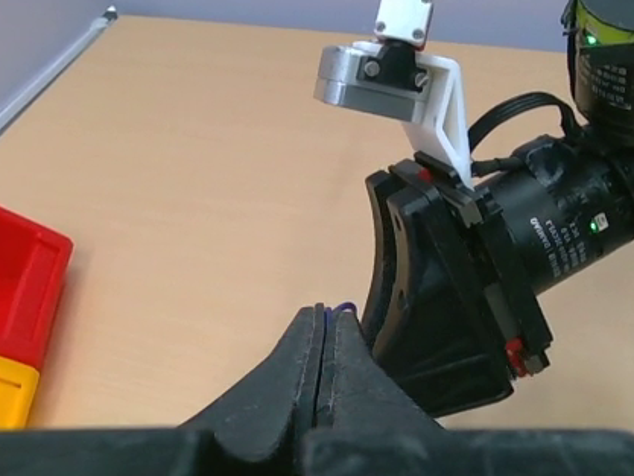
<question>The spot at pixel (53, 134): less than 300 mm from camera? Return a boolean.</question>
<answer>false</answer>
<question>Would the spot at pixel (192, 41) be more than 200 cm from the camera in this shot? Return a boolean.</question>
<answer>false</answer>
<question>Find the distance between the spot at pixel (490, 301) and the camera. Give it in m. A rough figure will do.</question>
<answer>0.23 m</answer>
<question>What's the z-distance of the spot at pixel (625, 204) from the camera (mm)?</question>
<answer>226 mm</answer>
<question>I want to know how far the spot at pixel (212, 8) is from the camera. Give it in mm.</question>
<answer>793 mm</answer>
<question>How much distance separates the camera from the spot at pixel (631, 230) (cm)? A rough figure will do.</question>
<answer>23 cm</answer>
